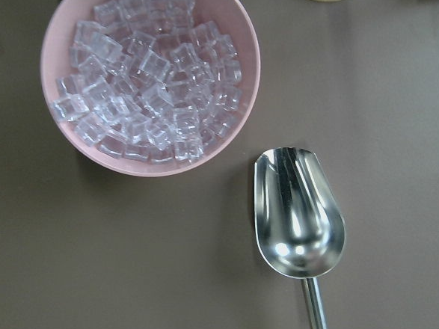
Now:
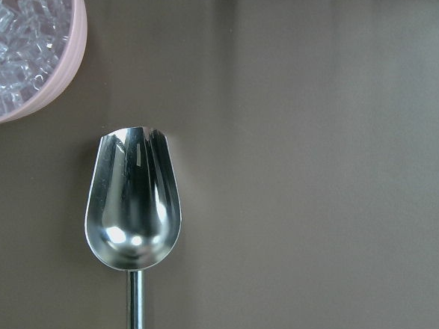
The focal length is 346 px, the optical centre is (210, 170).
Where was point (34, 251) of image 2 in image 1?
[195, 275]
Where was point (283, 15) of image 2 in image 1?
[391, 32]
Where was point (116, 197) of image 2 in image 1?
[276, 214]
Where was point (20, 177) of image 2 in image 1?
[173, 209]
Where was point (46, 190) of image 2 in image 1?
[199, 217]
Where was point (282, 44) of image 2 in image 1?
[394, 58]
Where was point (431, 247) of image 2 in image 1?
out of view
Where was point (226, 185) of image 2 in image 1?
[361, 187]
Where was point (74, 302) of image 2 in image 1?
[238, 316]
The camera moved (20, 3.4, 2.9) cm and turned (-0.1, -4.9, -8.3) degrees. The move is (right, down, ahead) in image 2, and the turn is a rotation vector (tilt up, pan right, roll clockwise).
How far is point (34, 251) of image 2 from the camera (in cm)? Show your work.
Match in image 1: (195, 275)
Lens distortion: small
Corrected for the turn = (195, 275) rotated by (0.1, 4.9, 8.3) degrees = (210, 273)
Parallax in x = 210 - 34 = 176 px
Pixels from centre = 210 - 210 = 0 px
Depth = (focal length * move right - pixels from centre * move ahead) / parallax = (346 * 20 - 0 * 2.9) / 176 = (6920 - 0) / 176 = 6920 / 176 = 39.3 cm
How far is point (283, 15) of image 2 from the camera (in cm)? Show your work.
Match in image 1: (391, 32)
Lens distortion: small
Corrected for the turn = (391, 32) rotated by (0.1, 4.9, 8.3) degrees = (450, 55)
Parallax in x = 450 - 283 = 167 px
Pixels from centre = 450 - 210 = 240 px
Depth = (focal length * move right - pixels from centre * move ahead) / parallax = (346 * 20 - 240 * 2.9) / 167 = (6920 - 696) / 167 = 6224 / 167 = 37.3 cm
